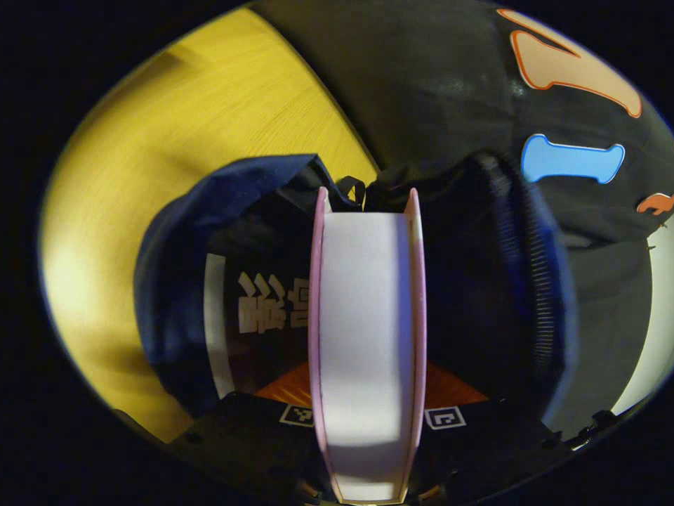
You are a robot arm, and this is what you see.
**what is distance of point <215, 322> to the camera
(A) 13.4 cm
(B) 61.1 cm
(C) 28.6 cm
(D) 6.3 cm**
A

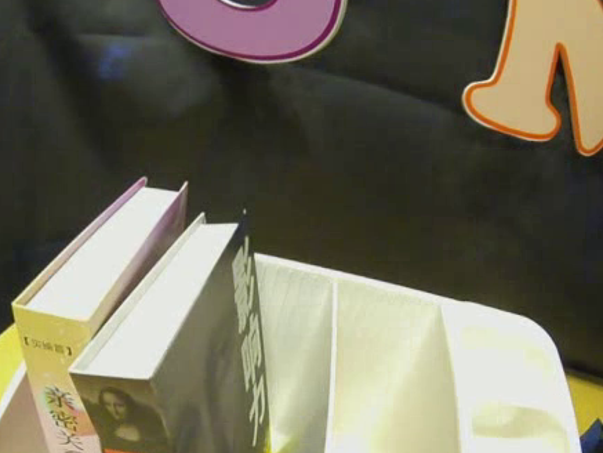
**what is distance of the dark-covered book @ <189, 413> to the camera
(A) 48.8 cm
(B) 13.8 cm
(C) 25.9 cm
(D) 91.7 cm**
B

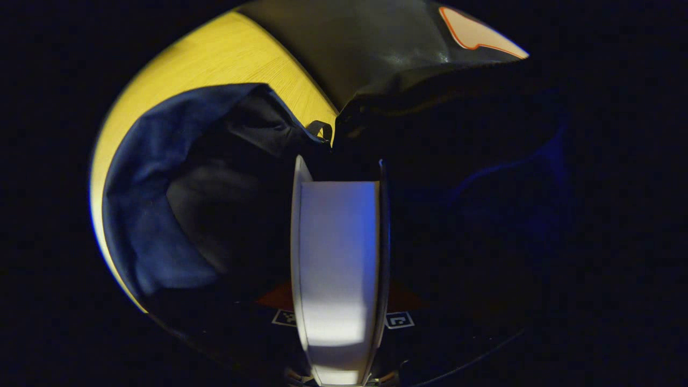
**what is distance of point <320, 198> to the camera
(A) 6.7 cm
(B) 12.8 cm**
A

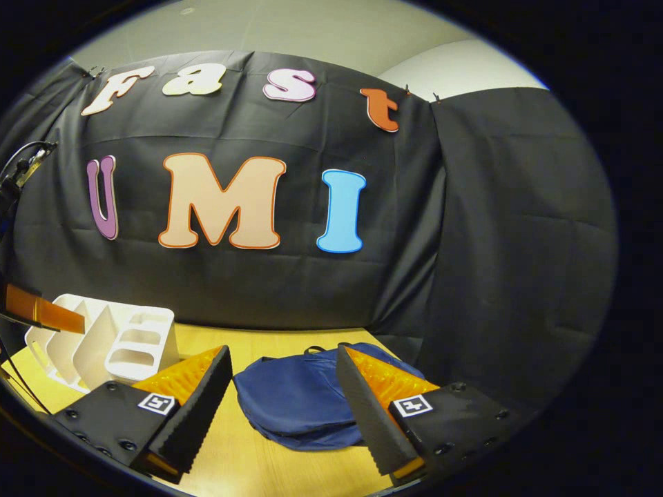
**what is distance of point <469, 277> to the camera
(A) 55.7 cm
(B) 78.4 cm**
B

